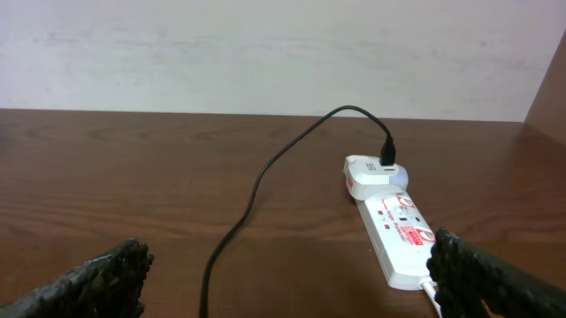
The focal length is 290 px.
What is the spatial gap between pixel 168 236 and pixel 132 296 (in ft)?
0.831

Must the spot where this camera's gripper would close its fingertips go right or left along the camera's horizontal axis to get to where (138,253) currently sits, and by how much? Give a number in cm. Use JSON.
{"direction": "left", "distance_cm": 4.4}

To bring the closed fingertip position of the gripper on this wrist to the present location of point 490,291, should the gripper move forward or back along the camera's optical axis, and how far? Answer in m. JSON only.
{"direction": "back", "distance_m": 0.026}

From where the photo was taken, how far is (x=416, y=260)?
27.3 cm

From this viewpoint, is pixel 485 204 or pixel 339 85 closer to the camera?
pixel 485 204

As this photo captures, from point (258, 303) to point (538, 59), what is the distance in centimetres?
71.2

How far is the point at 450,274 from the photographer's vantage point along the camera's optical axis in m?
0.085

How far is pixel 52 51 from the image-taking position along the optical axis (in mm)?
545

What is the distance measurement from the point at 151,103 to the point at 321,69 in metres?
0.362

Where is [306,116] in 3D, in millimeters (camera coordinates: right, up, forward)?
(57, 91, 630)

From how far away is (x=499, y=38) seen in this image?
0.554 metres

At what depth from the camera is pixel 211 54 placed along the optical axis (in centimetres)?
55.8

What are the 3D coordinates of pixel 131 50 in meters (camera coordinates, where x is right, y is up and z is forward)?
(-0.287, 0.206, 0.550)

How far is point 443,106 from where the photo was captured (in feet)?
2.051

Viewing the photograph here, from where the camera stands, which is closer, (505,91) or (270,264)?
(270,264)

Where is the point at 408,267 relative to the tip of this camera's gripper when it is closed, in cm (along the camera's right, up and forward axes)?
(12.0, -6.8, 17.3)

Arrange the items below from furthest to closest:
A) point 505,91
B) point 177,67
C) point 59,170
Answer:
1. point 505,91
2. point 177,67
3. point 59,170

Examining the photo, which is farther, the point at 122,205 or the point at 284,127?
the point at 284,127

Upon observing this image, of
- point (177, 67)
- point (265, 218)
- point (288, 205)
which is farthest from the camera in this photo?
point (177, 67)

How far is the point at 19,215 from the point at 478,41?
79.3cm

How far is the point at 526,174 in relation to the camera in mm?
460

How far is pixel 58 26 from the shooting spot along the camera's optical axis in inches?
20.60

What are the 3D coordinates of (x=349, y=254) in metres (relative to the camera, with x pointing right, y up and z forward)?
(0.075, -0.105, 0.308)

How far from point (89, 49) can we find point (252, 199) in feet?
1.492

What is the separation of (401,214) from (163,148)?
15.02 inches

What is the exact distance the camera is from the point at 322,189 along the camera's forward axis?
0.405 m

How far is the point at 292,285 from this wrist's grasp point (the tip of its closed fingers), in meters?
0.200
